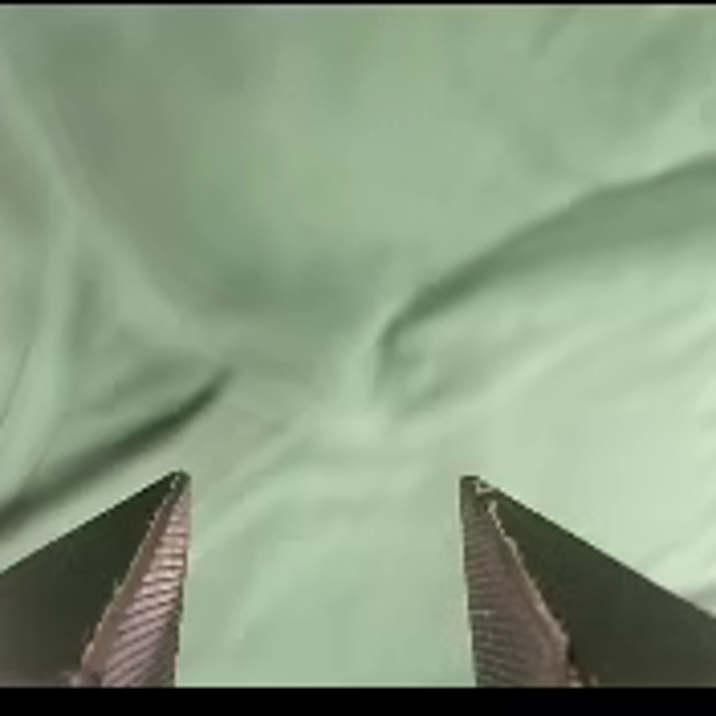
> Which is closest to the camera between pixel <307, 608> and pixel <274, 67>?
That's pixel <274, 67>.
> Which is closest to the camera between pixel <229, 543> and pixel <262, 176>?
That's pixel <262, 176>.
> Which is closest to the camera between pixel <351, 522> and pixel <258, 103>?
That's pixel <258, 103>.
> How much distance separates the camera from pixel <71, 437>? A rough figure will do.
I'd estimate 20 centimeters.
> How far is pixel <71, 437> located from pixel <258, 103>? A rough figure will do.
Close to 8 centimeters.
